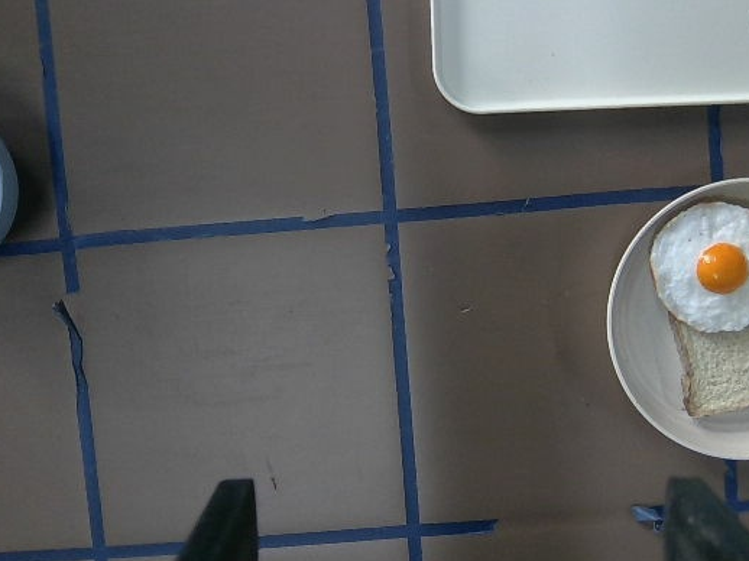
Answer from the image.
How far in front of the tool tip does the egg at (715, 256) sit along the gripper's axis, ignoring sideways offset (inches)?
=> 11.9 in
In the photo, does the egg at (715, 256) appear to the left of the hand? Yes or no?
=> no
